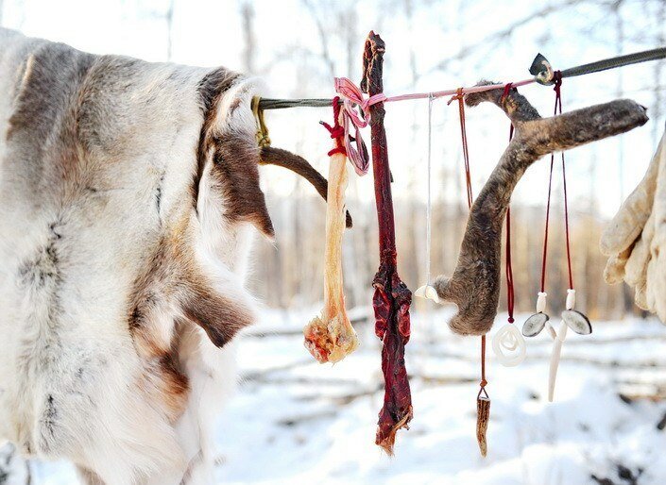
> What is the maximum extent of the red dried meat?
43.7 cm
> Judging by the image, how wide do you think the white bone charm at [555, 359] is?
0.8 cm
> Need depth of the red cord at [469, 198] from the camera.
85.8 cm
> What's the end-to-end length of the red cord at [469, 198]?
33.1 cm
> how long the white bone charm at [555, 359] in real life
8.6 cm
